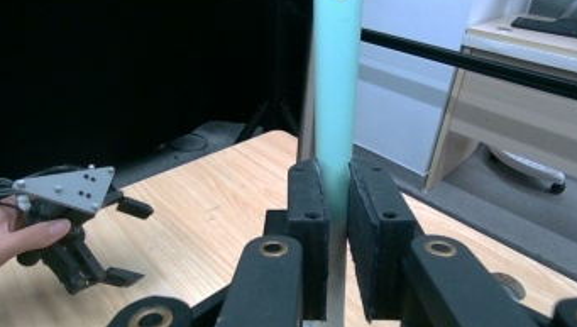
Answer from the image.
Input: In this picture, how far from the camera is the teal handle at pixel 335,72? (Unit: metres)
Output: 0.091 m
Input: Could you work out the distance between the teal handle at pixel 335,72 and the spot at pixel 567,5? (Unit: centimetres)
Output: 218.7 cm
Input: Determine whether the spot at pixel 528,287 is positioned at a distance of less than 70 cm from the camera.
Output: yep
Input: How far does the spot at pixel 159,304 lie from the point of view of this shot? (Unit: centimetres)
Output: 5.8 cm
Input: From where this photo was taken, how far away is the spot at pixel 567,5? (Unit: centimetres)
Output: 168.4 cm
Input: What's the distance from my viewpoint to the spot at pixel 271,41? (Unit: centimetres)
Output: 163.8 cm
